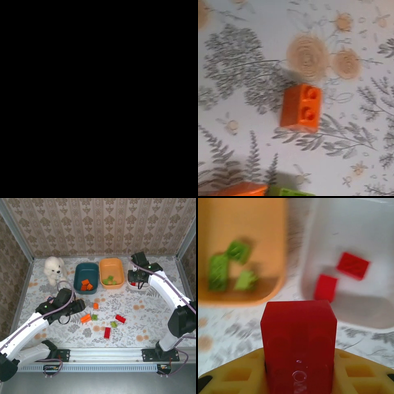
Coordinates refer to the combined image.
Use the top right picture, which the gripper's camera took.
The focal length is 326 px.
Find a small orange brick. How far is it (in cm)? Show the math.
Position in the image: (300, 106)
Opposite edges: (283, 104), (321, 109)
Size in pixels = sqrt((321 - 283)**2 + (109 - 104)**2) = 38 px
Physical size ~ 3.1 cm
Distance from the camera = focal length * physical size / size in pixels = 326 * 3.1 / 38 = 26.6 cm
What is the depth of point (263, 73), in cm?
26.3
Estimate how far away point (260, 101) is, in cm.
26.1
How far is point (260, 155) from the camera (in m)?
0.26
